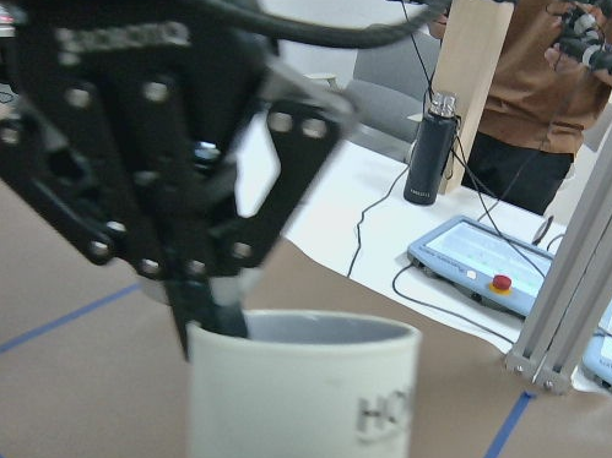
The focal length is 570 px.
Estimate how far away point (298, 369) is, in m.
0.155
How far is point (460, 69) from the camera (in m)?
1.144
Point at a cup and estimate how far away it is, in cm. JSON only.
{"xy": [302, 404], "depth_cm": 15.6}
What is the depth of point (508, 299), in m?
0.873
